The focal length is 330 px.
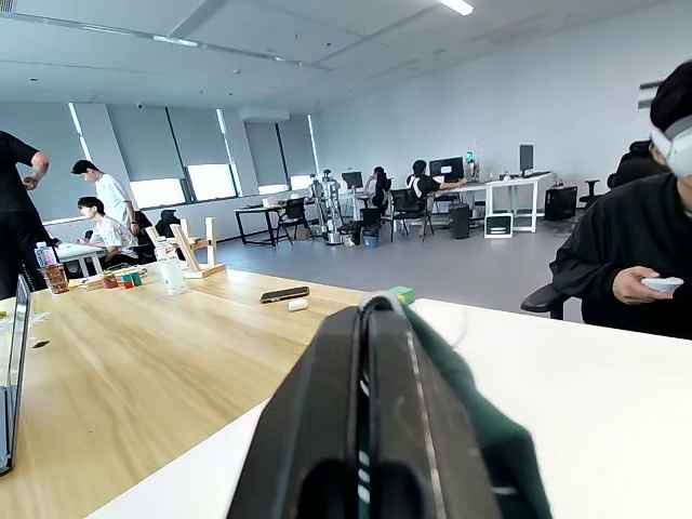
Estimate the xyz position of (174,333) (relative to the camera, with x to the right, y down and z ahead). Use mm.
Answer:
(-412, 117, 750)

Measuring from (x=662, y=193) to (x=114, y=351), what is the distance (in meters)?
1.302

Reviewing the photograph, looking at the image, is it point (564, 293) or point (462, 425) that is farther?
point (564, 293)

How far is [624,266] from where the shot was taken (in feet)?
2.668

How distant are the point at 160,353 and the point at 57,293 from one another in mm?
957

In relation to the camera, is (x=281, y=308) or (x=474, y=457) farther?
(x=281, y=308)

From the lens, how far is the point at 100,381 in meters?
0.591

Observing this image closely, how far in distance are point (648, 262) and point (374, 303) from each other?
0.986 metres

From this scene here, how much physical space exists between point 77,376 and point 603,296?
1183 millimetres

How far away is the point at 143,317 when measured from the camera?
88.8 centimetres

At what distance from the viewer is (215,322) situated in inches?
31.05

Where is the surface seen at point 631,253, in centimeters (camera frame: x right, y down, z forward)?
(68.5, -7.2, 80.8)

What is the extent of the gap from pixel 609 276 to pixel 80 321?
55.64 inches

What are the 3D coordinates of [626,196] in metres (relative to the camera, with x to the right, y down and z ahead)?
(0.694, -0.221, 0.834)

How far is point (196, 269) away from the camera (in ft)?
4.083

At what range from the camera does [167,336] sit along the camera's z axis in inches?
29.18

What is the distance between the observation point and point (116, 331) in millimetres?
812

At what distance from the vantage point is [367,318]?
0.086 m

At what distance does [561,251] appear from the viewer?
0.937 m

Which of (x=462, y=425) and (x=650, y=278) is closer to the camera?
(x=462, y=425)

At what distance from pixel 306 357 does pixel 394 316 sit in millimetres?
26
